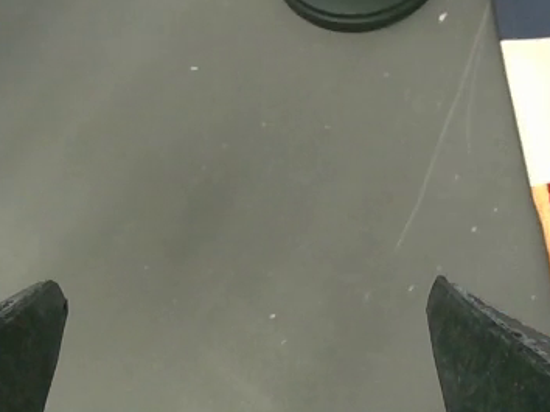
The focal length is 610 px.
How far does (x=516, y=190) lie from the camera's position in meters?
0.343

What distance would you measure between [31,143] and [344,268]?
22.2cm

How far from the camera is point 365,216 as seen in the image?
1.156ft

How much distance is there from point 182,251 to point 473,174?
175 mm

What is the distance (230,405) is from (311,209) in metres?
0.120

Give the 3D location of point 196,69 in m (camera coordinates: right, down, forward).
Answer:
(-0.051, -0.089, 0.398)

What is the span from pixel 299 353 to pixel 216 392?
0.051 meters

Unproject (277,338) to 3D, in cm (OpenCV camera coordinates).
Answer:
(0.1, 7.4, 34.0)

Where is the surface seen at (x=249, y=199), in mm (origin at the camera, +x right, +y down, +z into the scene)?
(-15, -4, 367)

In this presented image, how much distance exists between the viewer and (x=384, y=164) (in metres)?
0.360

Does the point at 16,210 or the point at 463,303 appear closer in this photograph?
the point at 463,303

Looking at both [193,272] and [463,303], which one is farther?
[193,272]

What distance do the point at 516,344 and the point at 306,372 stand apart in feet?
0.790

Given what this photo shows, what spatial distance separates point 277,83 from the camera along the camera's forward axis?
38.6cm

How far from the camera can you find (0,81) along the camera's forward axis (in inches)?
16.56

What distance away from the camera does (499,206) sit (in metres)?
0.342

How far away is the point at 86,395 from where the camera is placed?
34.8 centimetres

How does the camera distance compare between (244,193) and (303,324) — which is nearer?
(303,324)

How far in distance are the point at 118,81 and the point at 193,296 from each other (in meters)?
0.155

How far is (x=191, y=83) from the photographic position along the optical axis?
0.396m

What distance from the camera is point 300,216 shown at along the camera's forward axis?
35.9 centimetres

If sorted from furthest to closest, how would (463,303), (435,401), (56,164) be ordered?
1. (56,164)
2. (435,401)
3. (463,303)

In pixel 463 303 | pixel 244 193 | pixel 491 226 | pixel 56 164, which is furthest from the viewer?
pixel 56 164
